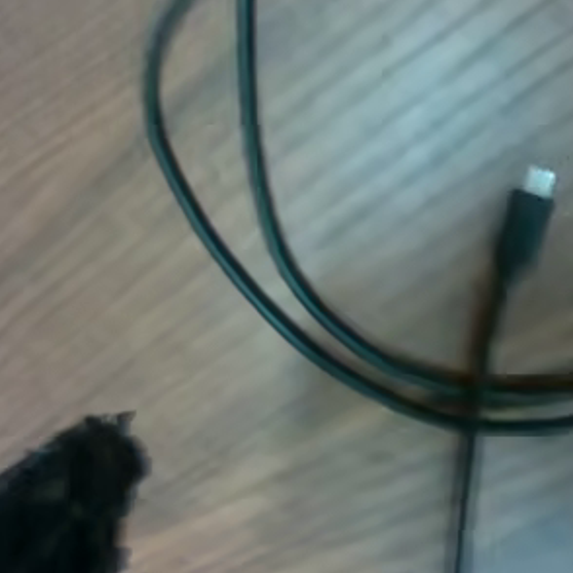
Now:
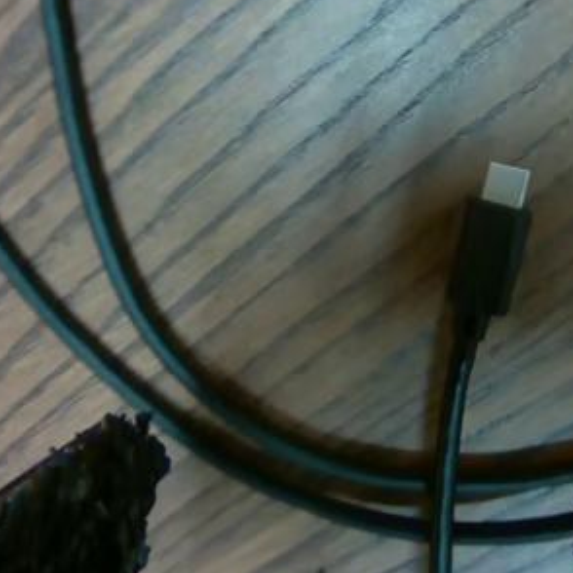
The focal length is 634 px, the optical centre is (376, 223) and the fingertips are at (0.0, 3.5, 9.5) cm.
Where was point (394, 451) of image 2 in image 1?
[447, 369]
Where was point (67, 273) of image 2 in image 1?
[231, 225]
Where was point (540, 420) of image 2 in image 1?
[551, 355]
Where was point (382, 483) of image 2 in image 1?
[436, 387]
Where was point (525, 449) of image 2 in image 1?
[539, 375]
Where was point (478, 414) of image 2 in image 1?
[507, 346]
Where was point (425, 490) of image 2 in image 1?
[466, 394]
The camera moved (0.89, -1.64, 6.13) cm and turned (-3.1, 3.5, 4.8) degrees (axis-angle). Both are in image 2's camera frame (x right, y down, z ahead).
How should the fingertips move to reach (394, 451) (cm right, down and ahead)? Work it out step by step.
Match in image 1: (447, 369)
Lens distortion: small
With the camera's turn undone = (447, 369) rotated by (3.1, -3.5, -4.8) degrees = (418, 328)
Disparity in y = 328 - 451 = -123 px
Pixels from centre = 328 - 223 = 105 px
Depth = (focal length × move down - pixels from centre × move ahead) / disparity = (634 × (-1.64) - 105 × 6.13) / (-123) = (-1039.76 - 643.65) / (-123) = -1683.41 / (-123) = 13.7 cm
Right of the camera = (x - centre x) × depth / focal length = (394 - 376) × 13.7 / 634 = 0.4 cm
Down from the camera = (y - centre y) × depth / focal length = (451 - 223) × 13.7 / 634 = 4.9 cm
Offset = (right, down, depth) - fingertips = (0.4, 4.9, 13.7) - (0.0, 3.5, 9.5) = (0.4, 1.4, 4.2) cm
If I closed now, would that point be between the fingertips? no
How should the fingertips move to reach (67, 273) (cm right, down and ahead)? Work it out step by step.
Match in image 1: (231, 225)
Lens distortion: small
With the camera's turn undone = (231, 225) rotated by (3.1, -3.5, -4.8) degrees = (189, 204)
Disparity in x = 189 - 67 = 122 px
Pixels from centre = 189 - 376 = -187 px
Depth = (focal length × move right - pixels from centre × move ahead) / disparity = (634 × 0.89 - (-187) × 6.13) / 122 = (564.26 - (-1146.31)) / 122 = 1710.57 / 122 = 14.0 cm
Right of the camera = (x - centre x) × depth / focal length = (67 - 376) × 14.0 / 634 = -6.8 cm
Down from the camera = (y - centre y) × depth / focal length = (273 - 223) × 14.0 / 634 = 1.1 cm
Offset = (right, down, depth) - fingertips = (-6.8, 1.1, 14.0) - (0.0, 3.5, 9.5) = (-6.8, -2.4, 4.5) cm
If I closed now, would that point be between the fingertips? no
